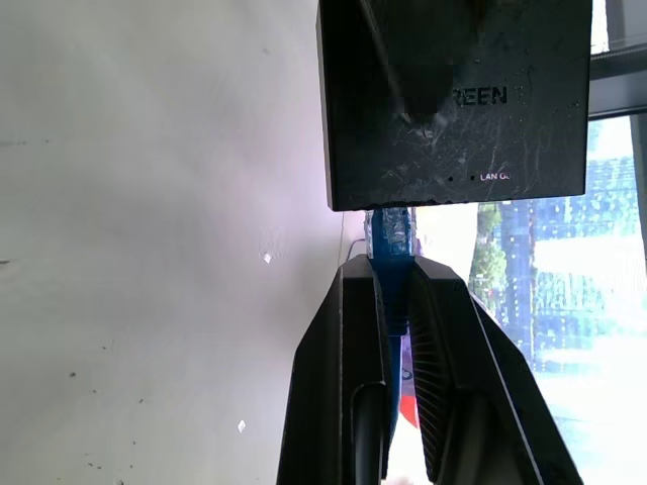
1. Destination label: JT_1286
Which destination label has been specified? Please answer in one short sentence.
The specified destination label is JT_1286.
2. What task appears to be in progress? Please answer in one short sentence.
The gripper appears to be plugging a network cable into a device or unplugging it.
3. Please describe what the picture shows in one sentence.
A dark gripper holds a cable at the edge of a black device with printed lettering, above a pale, speckled surface with a bright window to the right.
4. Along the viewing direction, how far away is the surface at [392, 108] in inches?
2.8 inches.
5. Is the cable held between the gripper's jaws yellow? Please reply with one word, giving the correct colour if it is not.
Blue
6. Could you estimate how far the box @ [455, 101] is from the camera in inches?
2.8 inches.
